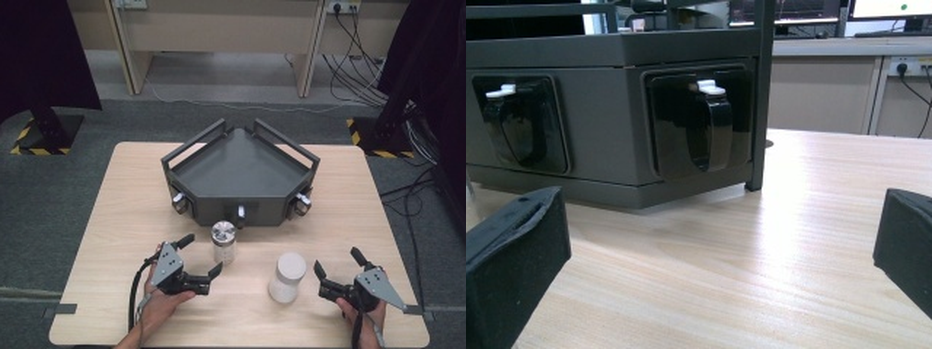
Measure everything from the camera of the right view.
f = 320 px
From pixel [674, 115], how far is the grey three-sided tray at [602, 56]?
4.7 cm

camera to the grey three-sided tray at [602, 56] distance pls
15.9 cm

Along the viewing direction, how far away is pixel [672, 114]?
16.8 cm

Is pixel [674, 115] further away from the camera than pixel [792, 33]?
no

